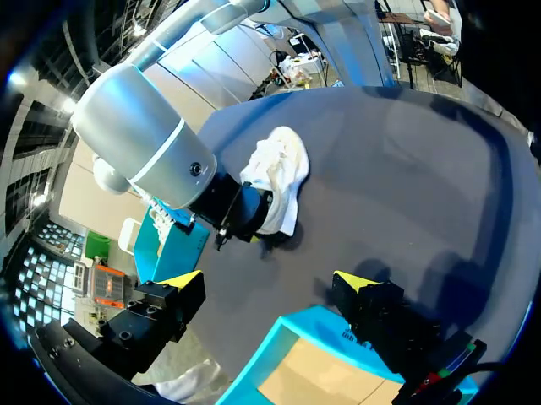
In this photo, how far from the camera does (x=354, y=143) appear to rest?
38.9cm

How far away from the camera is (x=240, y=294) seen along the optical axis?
413 millimetres

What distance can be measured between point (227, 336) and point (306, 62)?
271.7cm

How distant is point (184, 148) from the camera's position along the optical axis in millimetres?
165

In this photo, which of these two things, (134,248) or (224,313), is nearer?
(224,313)

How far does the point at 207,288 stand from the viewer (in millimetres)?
485

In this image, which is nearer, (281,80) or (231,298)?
(231,298)

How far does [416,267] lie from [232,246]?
450mm

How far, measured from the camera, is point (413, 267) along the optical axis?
225mm

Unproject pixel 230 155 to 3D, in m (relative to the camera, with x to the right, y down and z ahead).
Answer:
(-0.155, -0.205, 0.685)

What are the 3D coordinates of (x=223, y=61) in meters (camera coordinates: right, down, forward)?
(-0.635, -2.042, 1.822)

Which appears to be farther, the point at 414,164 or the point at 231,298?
the point at 231,298

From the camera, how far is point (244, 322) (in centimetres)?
37.2

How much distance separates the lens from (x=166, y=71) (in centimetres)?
139.4

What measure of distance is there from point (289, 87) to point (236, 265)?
2.453 metres

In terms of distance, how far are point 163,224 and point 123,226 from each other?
1788 mm

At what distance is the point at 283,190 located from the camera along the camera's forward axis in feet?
1.186
